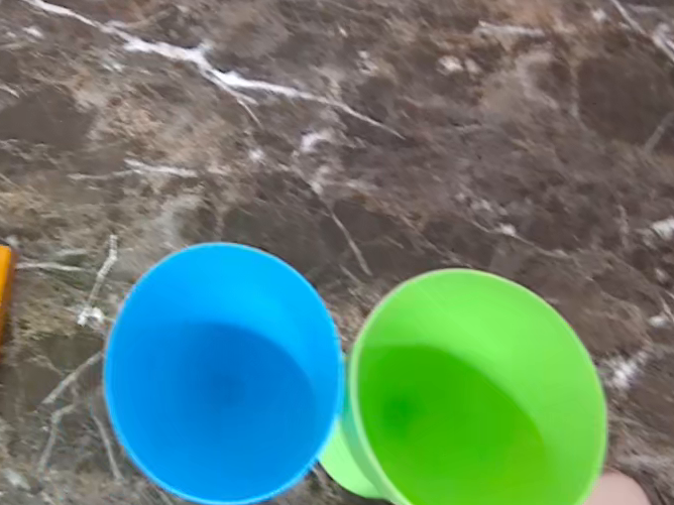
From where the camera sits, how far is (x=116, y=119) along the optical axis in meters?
0.43

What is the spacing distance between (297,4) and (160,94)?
0.12 meters

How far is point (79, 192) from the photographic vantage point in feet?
1.35

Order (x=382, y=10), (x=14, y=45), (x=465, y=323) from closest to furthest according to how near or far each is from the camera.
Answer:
1. (x=465, y=323)
2. (x=14, y=45)
3. (x=382, y=10)

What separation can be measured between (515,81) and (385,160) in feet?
0.34

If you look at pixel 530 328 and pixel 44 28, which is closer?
pixel 530 328

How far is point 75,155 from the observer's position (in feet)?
1.36

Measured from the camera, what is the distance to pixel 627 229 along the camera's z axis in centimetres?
46.5

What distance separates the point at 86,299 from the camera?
1.297ft

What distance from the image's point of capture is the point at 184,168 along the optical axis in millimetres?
426

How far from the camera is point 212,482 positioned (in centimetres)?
24.4

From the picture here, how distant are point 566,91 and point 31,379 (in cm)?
38.2

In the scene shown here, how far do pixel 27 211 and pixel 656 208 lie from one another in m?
0.39

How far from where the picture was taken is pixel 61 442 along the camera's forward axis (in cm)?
37.4

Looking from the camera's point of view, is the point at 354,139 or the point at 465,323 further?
the point at 354,139

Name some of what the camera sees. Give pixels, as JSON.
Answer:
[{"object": "upright green glass", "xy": [477, 402]}, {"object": "upright blue glass", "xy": [222, 377]}]

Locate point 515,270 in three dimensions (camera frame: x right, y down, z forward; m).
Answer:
(0.100, 0.007, 0.446)

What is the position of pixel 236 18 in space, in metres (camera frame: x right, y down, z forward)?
(-0.072, -0.154, 0.460)
